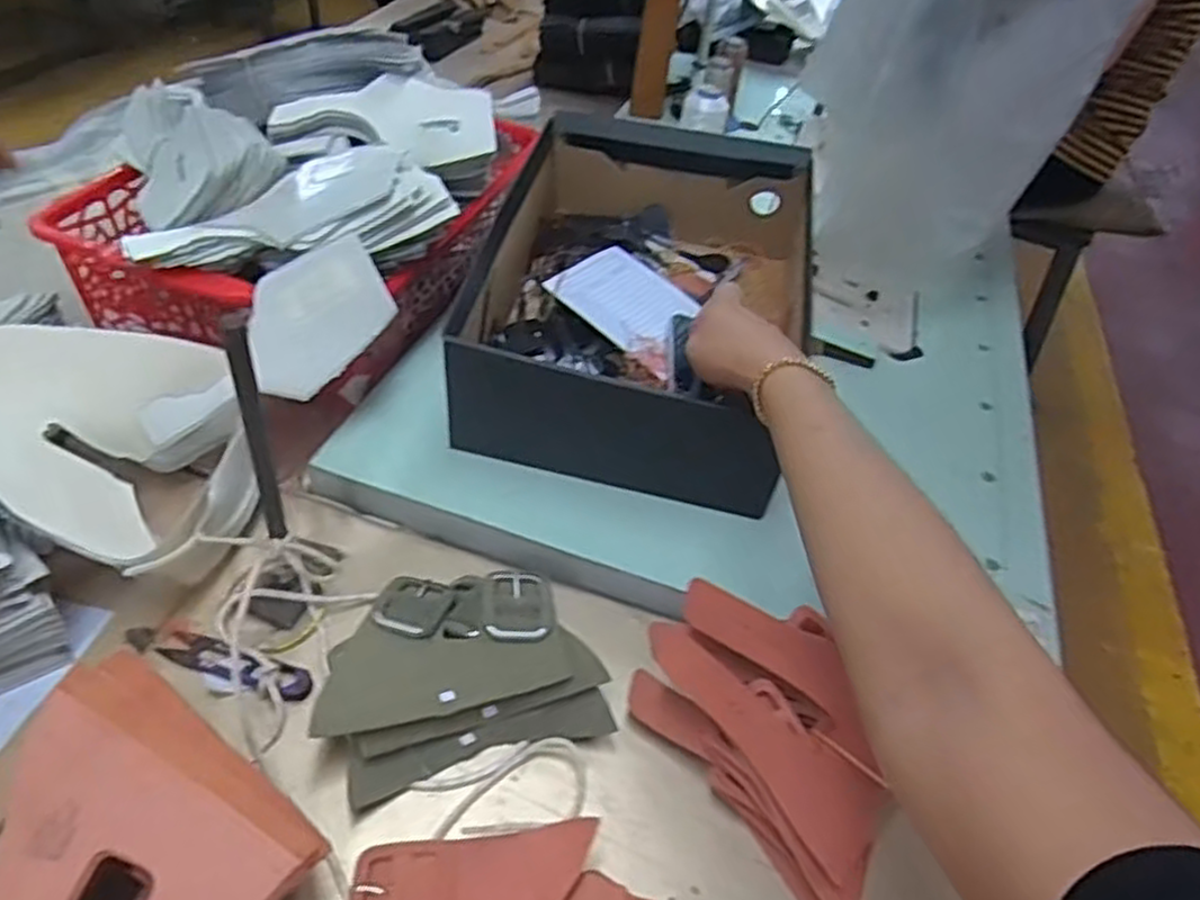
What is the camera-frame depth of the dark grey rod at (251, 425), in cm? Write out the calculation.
Edge pixels: (231, 312), (274, 538)
True size parallel to the image plane ≈ 12.6 cm
Size in pixels = √((274 − 231)² + (538 − 312)²) = 230 px
Focal length ≈ 820 px
Distance = focal length × true size ÷ size in pixels = 820 × 12.6 ÷ 230 = 44.9 cm
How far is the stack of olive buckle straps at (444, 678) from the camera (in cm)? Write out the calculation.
Edge pixels: (308, 732), (586, 645)
True size parallel to the image plane ≈ 17.9 cm
Size in pixels = √((586 − 308)² + (732 − 645)²) = 291 px
Distance = focal length × true size ÷ size in pixels = 820 × 17.9 ÷ 291 = 50.4 cm
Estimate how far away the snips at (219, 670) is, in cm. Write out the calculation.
Edge pixels: (155, 646), (306, 698)
True size parallel to the image plane ≈ 9.8 cm
Size in pixels = √((306 − 155)² + (698 − 646)²) = 160 px
Distance = focal length × true size ÷ size in pixels = 820 × 9.8 ÷ 160 = 50.2 cm
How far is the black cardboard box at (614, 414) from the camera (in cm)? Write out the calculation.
Edge pixels: (670, 126), (594, 482)
True size parallel to the image plane ≈ 30.8 cm
Size in pixels = √((670 − 594)² + (482 − 126)²) = 364 px
Distance = focal length × true size ÷ size in pixels = 820 × 30.8 ÷ 364 = 69.4 cm
